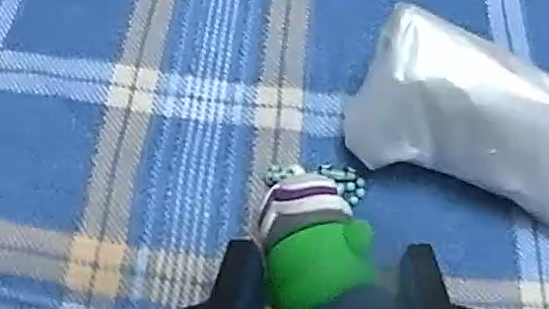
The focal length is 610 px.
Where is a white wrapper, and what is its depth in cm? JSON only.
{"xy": [446, 100], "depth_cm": 12.4}
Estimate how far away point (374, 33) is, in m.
0.169
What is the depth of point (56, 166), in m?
0.132
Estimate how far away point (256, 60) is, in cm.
15.8
